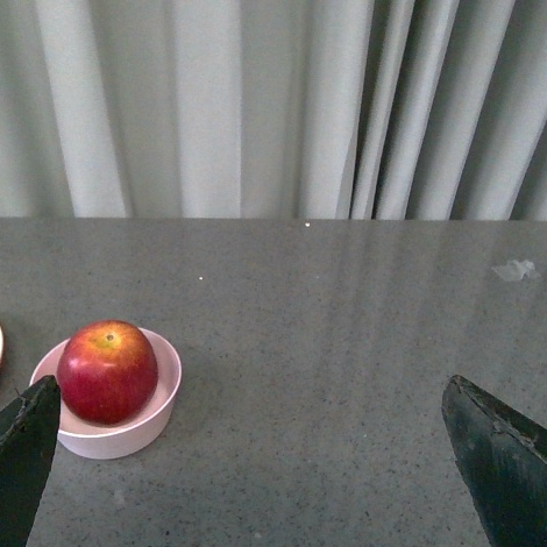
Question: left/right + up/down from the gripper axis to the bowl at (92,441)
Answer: left by 9.7 cm; down by 20.0 cm

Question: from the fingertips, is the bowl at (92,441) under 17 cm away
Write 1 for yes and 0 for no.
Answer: 0

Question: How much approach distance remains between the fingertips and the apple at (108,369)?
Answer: 18.7 cm

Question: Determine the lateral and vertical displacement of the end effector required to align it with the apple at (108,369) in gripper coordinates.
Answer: left by 8.5 cm; down by 15.4 cm

